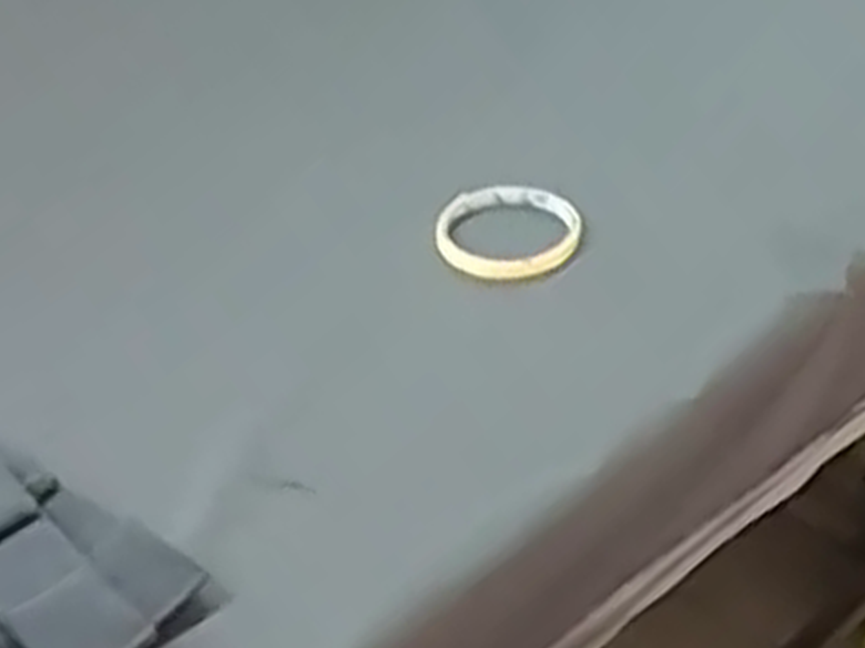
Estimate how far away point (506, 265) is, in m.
0.877
